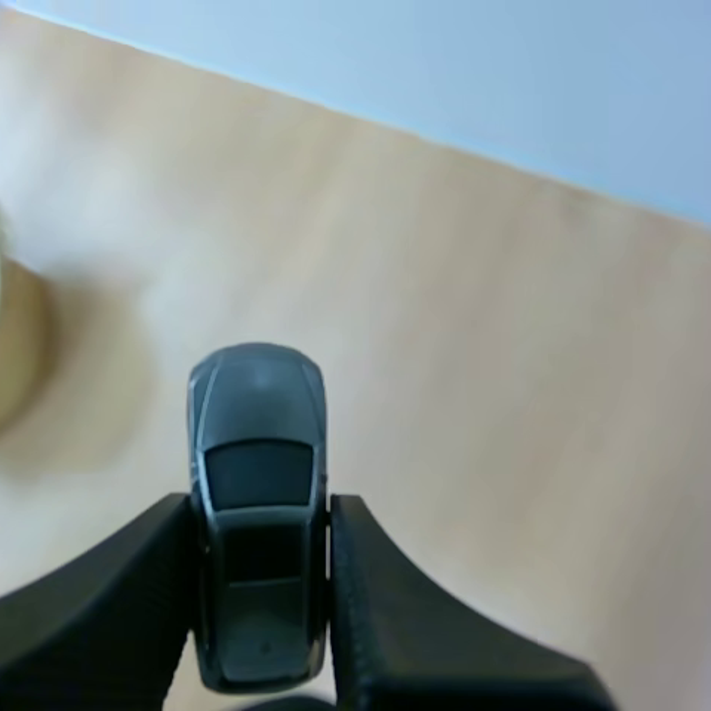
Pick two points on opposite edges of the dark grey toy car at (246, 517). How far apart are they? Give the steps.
Real size ≈ 2.3 cm
Opposite edges: (199, 519), (326, 515)
Size in the image = sqrt((326 - 199)^2 + (519 - 515)^2) = 127 px
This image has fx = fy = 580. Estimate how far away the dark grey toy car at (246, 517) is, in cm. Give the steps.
Distance from the camera = focal length * real size / size in the image = 580 * 2.3 / 127 = 10.5 cm
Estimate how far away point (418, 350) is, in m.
0.293
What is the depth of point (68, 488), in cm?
34.5
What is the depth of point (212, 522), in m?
0.104
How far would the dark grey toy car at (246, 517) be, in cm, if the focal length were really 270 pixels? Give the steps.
Distance from the camera = focal length * real size / size in the image = 270 * 2.3 / 127 = 4.9 cm
